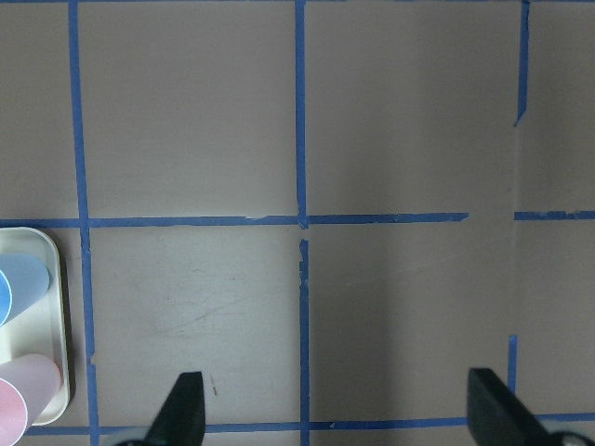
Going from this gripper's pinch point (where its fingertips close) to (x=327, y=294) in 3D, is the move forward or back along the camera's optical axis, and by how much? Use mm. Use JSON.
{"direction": "forward", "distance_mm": 325}

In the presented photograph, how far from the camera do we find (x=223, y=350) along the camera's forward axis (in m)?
0.49

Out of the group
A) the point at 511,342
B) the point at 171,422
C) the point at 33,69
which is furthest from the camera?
the point at 511,342

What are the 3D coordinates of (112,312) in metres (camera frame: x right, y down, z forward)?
(-0.212, 0.101, 0.481)

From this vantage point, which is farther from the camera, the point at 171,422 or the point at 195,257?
the point at 195,257

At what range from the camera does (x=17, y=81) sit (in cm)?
45.7

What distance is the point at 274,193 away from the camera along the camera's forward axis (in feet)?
1.56

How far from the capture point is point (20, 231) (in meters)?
0.47

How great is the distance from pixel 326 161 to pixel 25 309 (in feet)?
1.22

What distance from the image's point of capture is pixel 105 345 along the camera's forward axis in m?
0.48

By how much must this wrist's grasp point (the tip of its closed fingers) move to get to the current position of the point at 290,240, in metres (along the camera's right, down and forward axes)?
(-0.024, -0.039, 0.319)

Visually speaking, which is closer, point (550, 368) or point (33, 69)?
point (33, 69)

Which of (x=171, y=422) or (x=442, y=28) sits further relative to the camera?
(x=442, y=28)

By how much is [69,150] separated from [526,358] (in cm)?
56.5

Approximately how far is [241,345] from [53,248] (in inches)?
9.05

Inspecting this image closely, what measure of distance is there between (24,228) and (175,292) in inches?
6.80

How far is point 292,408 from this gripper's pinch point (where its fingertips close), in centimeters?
37.0

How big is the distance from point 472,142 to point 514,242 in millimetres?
122

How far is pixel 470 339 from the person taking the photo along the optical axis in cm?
49.4

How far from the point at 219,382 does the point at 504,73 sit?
0.47 metres

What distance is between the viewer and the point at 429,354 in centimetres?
49.4

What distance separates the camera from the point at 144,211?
47.2 cm

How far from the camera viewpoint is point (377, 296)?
48.7 cm

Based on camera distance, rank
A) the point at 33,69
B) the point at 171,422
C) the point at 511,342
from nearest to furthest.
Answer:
the point at 171,422 → the point at 33,69 → the point at 511,342

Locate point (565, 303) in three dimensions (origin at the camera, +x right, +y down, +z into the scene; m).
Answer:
(0.304, 0.093, 0.493)

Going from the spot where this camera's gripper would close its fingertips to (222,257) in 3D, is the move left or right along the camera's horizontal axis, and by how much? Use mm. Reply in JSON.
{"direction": "left", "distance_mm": 100}

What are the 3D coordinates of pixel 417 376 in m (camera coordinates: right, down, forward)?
(0.134, 0.178, 0.496)
